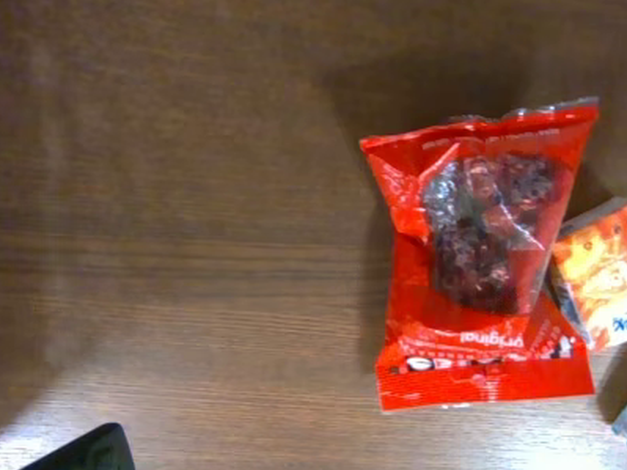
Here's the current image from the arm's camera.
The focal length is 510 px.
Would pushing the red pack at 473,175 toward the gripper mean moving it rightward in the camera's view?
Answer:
no
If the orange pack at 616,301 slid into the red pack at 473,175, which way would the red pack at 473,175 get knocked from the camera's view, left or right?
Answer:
left
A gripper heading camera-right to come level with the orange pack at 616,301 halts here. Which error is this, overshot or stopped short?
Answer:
stopped short
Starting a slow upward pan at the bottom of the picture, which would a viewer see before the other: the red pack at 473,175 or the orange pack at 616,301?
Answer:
the orange pack
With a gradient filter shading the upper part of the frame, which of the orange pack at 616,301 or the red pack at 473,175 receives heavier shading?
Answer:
the red pack
